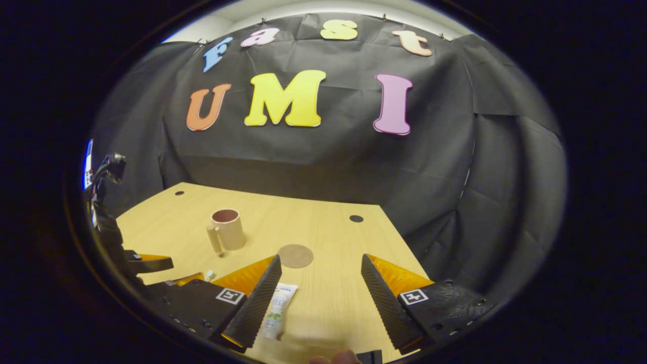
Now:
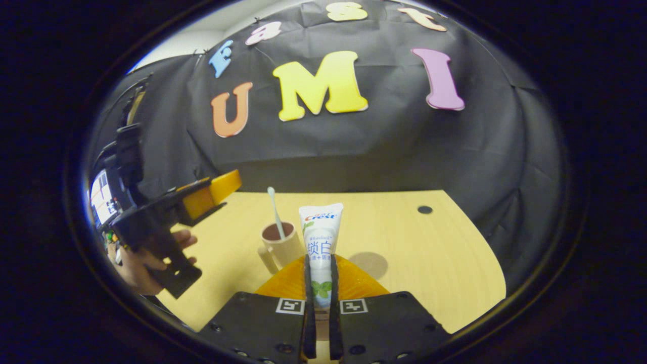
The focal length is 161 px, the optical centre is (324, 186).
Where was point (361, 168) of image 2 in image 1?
[304, 176]
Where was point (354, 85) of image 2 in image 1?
[314, 103]
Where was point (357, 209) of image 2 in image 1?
[295, 211]
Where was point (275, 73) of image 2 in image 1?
[252, 80]
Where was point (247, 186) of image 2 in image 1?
[203, 179]
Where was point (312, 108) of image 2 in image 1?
[273, 118]
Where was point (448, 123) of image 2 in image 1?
[392, 145]
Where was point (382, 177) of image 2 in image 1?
[322, 187]
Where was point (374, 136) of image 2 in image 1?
[321, 150]
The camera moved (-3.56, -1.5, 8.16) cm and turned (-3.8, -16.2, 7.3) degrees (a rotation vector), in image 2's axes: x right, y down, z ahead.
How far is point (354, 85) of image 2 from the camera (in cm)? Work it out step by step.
Same point in image 1: (314, 103)
Lens distortion: too large to triangulate
Depth by eye ≈ 46.1 cm
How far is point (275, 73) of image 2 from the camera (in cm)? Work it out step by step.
Same point in image 1: (252, 80)
Lens distortion: too large to triangulate
Depth by eye ≈ 50.8 cm
